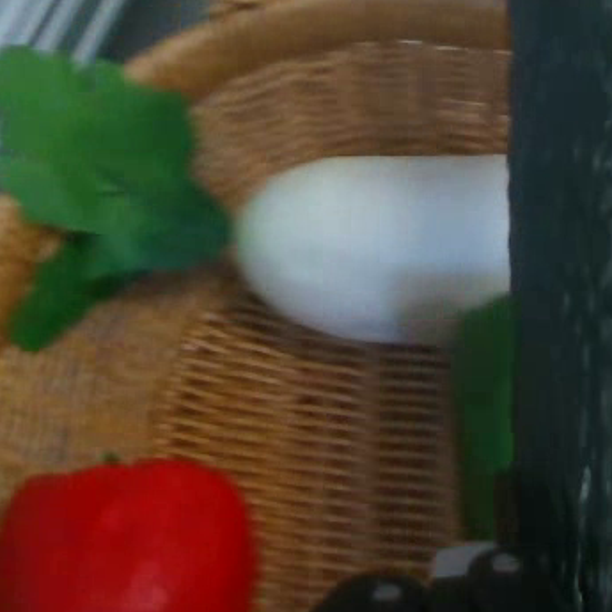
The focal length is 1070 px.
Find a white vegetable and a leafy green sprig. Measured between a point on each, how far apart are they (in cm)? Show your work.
White vegetable: pixel (362, 251), depth ≈ 31.5 cm
Leafy green sprig: pixel (98, 187), depth ≈ 33.5 cm
Gap across the image ≈ 8.5 cm
Depth gap = 33.5 − 31.5 = 2.0 cm
Straight-line distance = √(gap across the image² + depth gap²) = √(8.5² + 2.0²) = 8.7 cm
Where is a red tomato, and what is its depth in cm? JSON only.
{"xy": [117, 572], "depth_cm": 27.8}
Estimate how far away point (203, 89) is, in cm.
34.6
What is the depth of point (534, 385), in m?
0.177
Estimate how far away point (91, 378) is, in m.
0.353
